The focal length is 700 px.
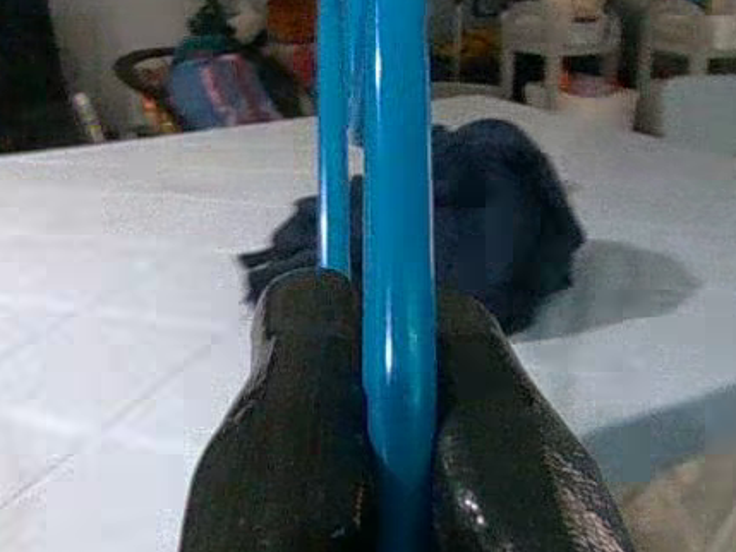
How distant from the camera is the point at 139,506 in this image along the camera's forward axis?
291mm

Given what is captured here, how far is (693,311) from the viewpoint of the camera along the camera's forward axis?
16.74 inches

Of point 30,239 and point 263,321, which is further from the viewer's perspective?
point 30,239

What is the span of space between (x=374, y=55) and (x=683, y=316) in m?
0.396

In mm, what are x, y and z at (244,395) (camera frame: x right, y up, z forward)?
(-12, -12, 70)

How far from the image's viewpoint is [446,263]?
39.0 cm

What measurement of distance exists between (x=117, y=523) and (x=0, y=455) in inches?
3.37

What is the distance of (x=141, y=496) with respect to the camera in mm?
296

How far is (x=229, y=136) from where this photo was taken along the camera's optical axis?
3.019 feet

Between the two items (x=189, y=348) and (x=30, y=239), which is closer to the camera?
(x=189, y=348)

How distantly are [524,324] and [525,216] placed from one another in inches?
2.54

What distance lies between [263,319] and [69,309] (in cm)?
42.3

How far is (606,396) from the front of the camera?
35.0 cm

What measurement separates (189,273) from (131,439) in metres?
0.192

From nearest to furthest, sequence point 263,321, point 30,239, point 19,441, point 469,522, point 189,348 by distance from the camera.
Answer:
1. point 469,522
2. point 263,321
3. point 19,441
4. point 189,348
5. point 30,239

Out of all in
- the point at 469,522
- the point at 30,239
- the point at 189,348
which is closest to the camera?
the point at 469,522

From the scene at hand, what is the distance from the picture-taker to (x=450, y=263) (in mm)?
389

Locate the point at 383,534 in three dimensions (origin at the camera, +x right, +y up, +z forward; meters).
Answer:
(0.001, -0.023, 0.063)

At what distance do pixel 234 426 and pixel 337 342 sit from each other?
0.014 m

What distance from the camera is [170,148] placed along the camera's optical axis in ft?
2.904

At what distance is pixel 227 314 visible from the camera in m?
0.443

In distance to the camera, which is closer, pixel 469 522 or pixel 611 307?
pixel 469 522

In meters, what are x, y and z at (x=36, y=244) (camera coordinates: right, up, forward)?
(-0.284, 0.027, 0.580)
